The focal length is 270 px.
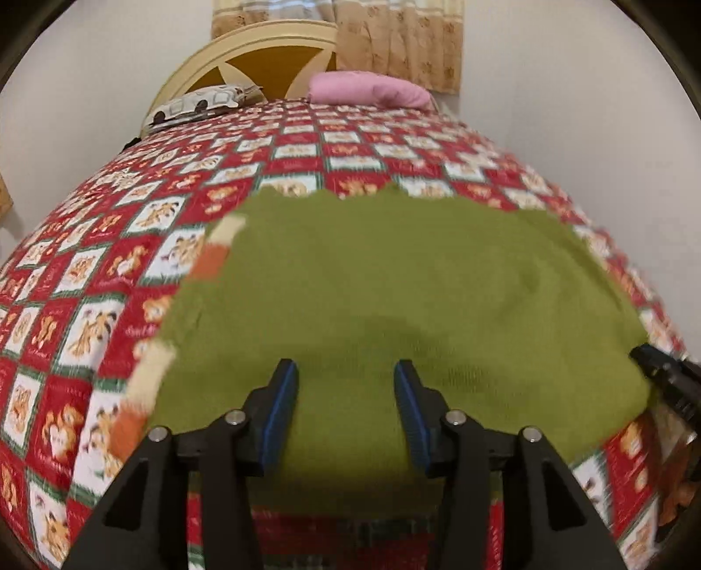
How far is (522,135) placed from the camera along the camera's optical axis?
128.1cm

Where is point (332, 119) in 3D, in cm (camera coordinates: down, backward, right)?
(-53.4, -66.7, -3.0)

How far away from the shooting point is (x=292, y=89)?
1169 mm

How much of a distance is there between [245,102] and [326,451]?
1.626 meters

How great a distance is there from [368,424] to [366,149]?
0.474 meters

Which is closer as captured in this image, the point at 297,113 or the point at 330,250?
the point at 330,250

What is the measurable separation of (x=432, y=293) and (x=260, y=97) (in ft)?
5.304

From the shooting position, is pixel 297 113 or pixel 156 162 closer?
pixel 156 162

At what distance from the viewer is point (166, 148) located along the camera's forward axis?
596mm

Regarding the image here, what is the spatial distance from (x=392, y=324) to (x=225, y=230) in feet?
0.477

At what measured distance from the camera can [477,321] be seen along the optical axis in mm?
140

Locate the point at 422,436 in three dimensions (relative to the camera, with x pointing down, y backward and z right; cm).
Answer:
(4.1, -7.1, 2.4)

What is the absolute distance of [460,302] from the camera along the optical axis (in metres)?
0.150

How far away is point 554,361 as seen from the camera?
11.9 cm

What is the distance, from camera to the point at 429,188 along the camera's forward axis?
33.1 centimetres

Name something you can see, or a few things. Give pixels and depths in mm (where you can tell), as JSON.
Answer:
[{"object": "plump pink pillow", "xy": [368, 89], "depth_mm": 856}, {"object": "plain off-white wall", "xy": [569, 109]}, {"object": "cream arched headboard", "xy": [262, 48]}]

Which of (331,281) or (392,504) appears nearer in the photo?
(392,504)

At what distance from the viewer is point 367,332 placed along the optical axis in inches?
5.26
